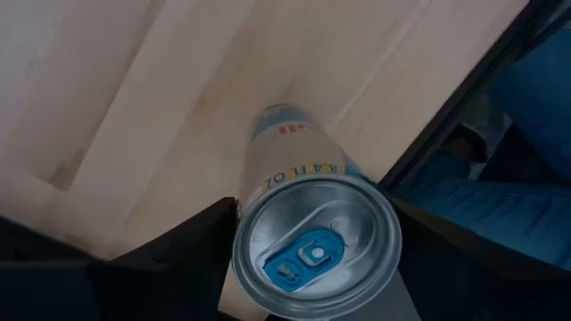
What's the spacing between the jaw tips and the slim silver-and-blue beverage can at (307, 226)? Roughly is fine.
23 millimetres, roughly.
